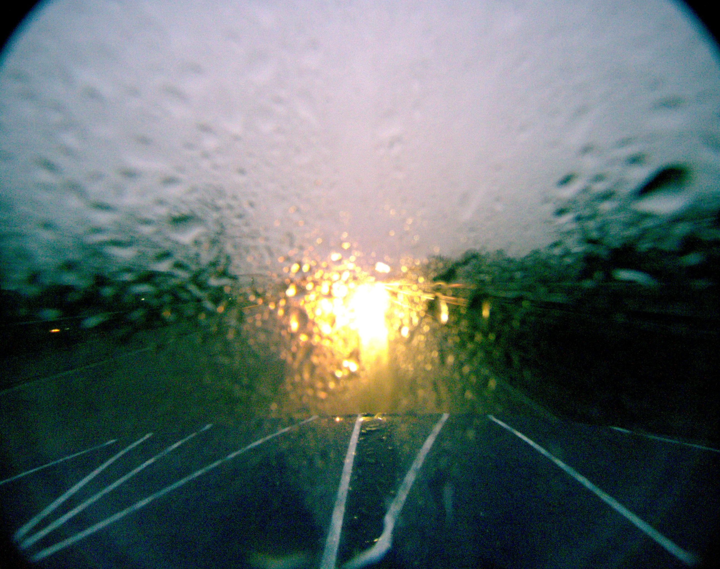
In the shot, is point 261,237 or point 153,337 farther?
point 261,237

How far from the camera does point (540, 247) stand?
62.8 metres

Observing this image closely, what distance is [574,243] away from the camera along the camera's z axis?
26.3 m

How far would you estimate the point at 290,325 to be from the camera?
10509 mm

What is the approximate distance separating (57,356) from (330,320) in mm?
8372

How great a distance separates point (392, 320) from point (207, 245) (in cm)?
1937

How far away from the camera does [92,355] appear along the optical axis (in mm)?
6805

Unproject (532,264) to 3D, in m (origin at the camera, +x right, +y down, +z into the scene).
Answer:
(43.02, -5.61, 63.65)

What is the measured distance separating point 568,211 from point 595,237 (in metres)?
3.99

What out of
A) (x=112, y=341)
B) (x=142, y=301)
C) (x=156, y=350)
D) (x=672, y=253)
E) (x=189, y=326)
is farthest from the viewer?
(x=672, y=253)

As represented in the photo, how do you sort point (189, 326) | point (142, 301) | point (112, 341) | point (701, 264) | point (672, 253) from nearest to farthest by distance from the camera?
point (112, 341) < point (189, 326) < point (142, 301) < point (701, 264) < point (672, 253)

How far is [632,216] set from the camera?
72.7 feet

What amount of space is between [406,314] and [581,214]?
23.0 meters

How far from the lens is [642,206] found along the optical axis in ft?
63.7

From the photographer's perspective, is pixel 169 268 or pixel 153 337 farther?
pixel 169 268

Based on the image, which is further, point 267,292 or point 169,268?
point 267,292

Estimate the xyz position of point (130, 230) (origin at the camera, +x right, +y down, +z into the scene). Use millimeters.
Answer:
(-14782, -3643, 16206)

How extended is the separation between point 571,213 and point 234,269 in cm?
3222

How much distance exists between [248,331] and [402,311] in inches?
332

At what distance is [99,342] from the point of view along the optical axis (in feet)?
27.8

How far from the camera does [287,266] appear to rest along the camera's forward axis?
62.3m

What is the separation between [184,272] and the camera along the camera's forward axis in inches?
756

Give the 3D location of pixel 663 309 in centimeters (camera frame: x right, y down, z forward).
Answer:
(394, 29, 330)
